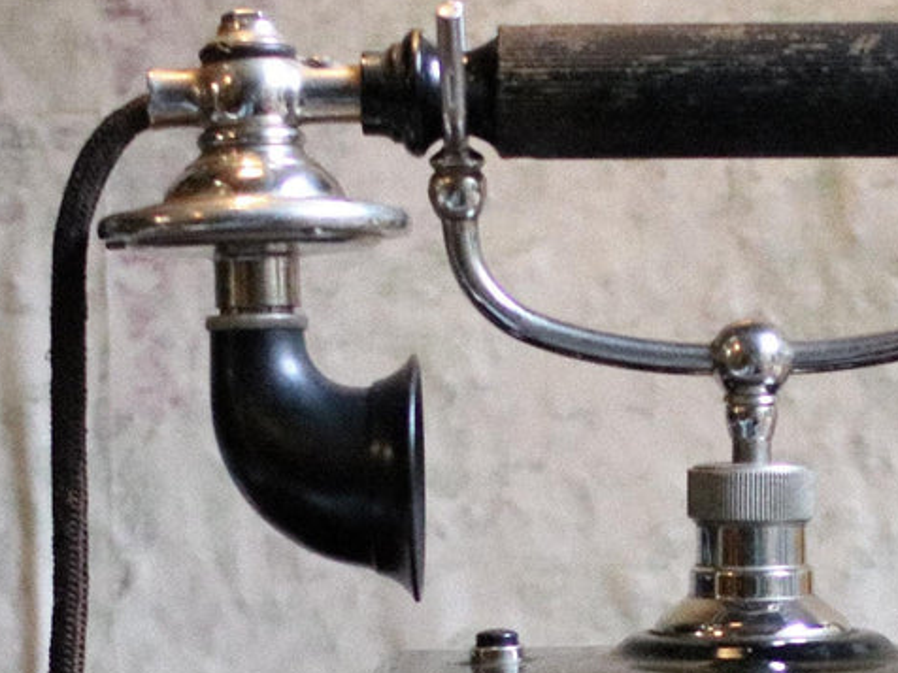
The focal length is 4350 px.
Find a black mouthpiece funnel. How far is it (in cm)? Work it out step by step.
Location: (323, 447)
Edge pixels: (210, 323), (423, 575)
Size in the image = sqrt((423 - 210)**2 + (575 - 323)**2) = 330 px
Physical size ~ 6.1 cm
Distance = focal length * physical size / size in the image = 4350 * 6.1 / 330 = 80.4 cm
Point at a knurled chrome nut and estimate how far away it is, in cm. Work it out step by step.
Location: (751, 491)
Edge pixels: (687, 491), (817, 492)
Size in the image = sqrt((817 - 687)**2 + (492 - 491)**2) = 130 px
Physical size ~ 2.4 cm
Distance = focal length * physical size / size in the image = 4350 * 2.4 / 130 = 80.3 cm
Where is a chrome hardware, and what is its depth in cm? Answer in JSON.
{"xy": [700, 355], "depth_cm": 82.5}
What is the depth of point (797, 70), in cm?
79.9
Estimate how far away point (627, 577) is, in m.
1.046
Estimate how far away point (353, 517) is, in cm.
81.3
